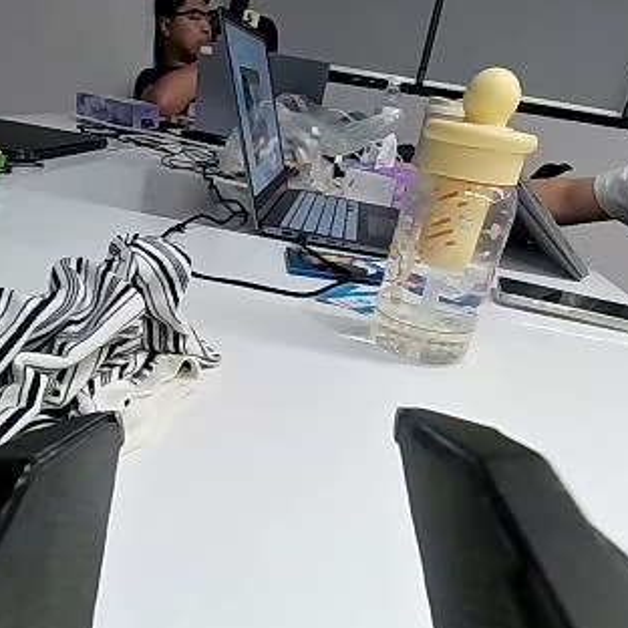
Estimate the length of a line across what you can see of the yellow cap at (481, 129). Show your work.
Physical size ≈ 7.0 cm
Edge pixels: (471, 182), (493, 70)
Size in the image = √((493 − 471)² + (182 − 70)²) = 114 px
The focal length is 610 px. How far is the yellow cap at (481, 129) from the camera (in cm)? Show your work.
Distance from the camera = focal length × physical size / size in the image = 610 × 7.0 / 114 = 37.5 cm
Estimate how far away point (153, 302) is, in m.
0.351
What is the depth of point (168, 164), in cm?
108.0
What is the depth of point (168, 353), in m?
0.378
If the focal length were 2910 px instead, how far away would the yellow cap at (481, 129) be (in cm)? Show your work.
Distance from the camera = focal length × physical size / size in the image = 2910 × 7.0 / 114 = 178.7 cm
